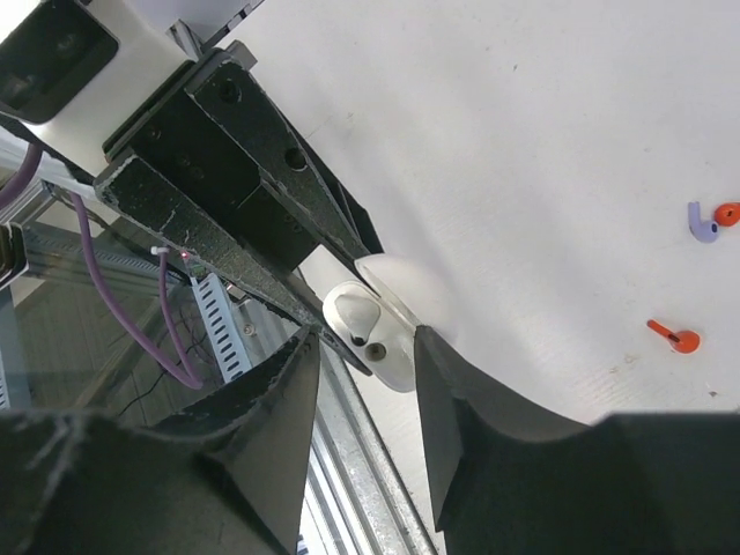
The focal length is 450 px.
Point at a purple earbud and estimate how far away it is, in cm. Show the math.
Position in the image: (705, 231)
Edges: (688, 209), (714, 240)
Apparent size = √((714 - 688)² + (240 - 209)²) = 40 px
Actual size ≈ 2.8 cm
Depth = focal length × actual size / apparent size = 450 × 2.8 / 40 = 31.5 cm
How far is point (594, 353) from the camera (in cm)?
33.7
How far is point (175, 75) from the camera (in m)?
0.171
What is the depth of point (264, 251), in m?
0.219
